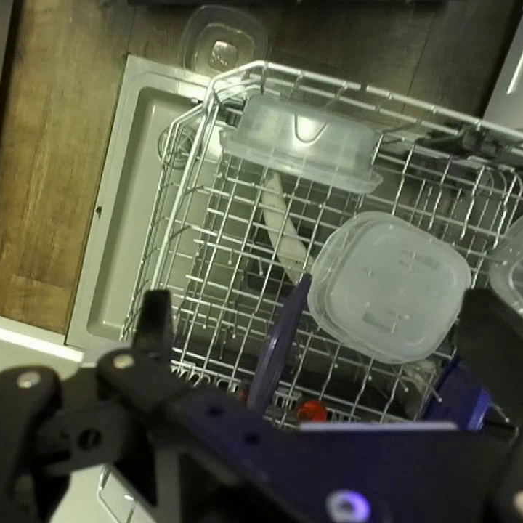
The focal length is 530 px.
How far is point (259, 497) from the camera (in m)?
0.07
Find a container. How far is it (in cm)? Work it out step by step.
Position in the image: (391, 274)
Edges: (355, 349), (416, 227)
Apparent span = √((416 − 355)² + (349 − 227)²) = 136 px
Physical span ≈ 14.7 cm
Depth = focal length × physical span ÷ apparent span = 530 × 14.7 ÷ 136 = 57.3 cm
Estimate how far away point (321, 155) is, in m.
0.49
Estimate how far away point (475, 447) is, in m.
0.09
